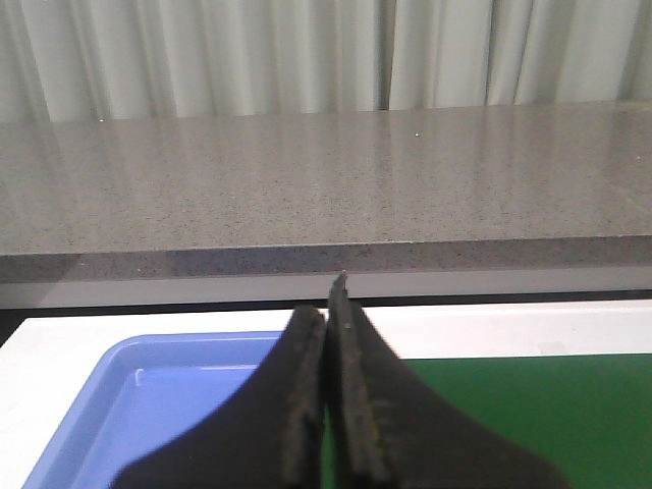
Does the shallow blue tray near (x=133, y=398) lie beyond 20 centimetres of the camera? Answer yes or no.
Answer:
yes
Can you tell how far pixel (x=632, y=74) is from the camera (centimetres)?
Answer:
114.5 centimetres
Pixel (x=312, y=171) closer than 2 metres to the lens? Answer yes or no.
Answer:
yes
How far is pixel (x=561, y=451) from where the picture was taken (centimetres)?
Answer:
36.3 centimetres
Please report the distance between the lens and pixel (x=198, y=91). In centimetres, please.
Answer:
113.8 centimetres
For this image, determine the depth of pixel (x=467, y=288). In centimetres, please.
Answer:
61.8 centimetres
